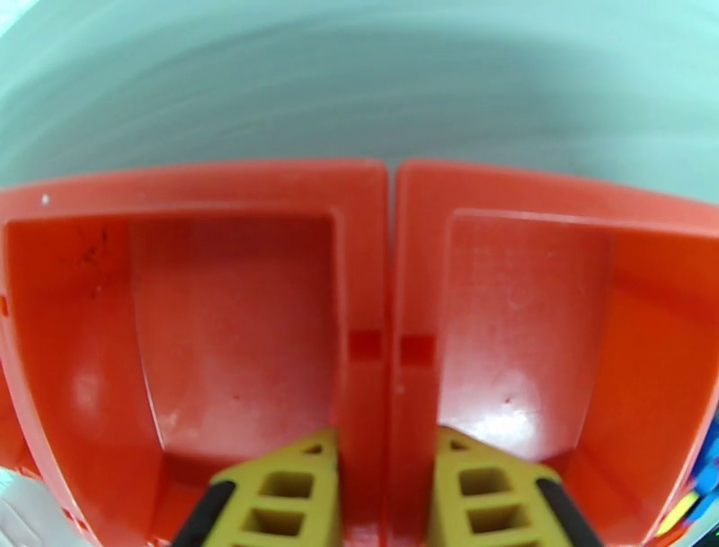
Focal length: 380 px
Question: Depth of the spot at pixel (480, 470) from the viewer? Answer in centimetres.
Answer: About 6.5 cm.

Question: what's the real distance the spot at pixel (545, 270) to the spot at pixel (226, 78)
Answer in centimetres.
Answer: About 15.9 cm.

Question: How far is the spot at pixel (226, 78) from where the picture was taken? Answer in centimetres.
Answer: About 13.6 cm.

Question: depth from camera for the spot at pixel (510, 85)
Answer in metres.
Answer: About 0.144 m.

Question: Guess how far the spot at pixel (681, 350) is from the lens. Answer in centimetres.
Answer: About 10.3 cm.

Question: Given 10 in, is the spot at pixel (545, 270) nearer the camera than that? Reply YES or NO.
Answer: YES.

